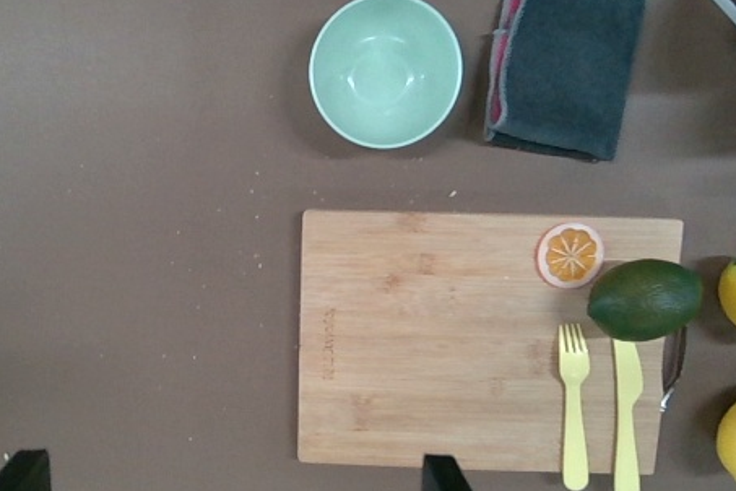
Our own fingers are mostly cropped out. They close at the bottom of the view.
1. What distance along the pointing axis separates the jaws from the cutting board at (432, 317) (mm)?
About 392 millimeters
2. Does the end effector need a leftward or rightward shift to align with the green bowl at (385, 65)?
Right
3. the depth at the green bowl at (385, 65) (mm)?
About 531 millimeters
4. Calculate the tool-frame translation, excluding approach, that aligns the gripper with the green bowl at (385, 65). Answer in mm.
Right: 101 millimeters, up: 163 millimeters
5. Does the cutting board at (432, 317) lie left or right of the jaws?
Right
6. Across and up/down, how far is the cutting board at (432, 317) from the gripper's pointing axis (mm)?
Right: 148 millimeters, down: 55 millimeters
